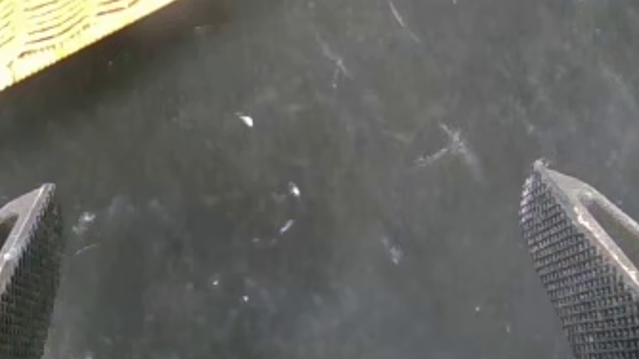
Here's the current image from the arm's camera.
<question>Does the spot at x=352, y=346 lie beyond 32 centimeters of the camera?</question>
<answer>no</answer>
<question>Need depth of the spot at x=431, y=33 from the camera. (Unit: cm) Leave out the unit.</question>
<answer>31.2</answer>
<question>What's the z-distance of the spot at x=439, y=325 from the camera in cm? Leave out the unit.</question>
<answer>25.8</answer>
